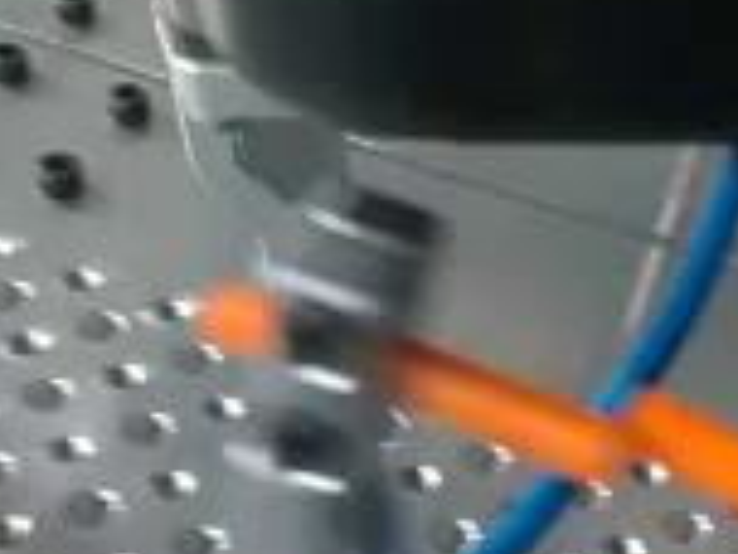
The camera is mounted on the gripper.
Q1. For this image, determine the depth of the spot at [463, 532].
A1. 27cm

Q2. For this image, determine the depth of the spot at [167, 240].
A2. 31cm

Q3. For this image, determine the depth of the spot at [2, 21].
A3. 37cm

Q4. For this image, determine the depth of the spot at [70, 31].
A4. 37cm

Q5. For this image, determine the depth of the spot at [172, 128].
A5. 34cm

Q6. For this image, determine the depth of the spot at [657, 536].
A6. 27cm

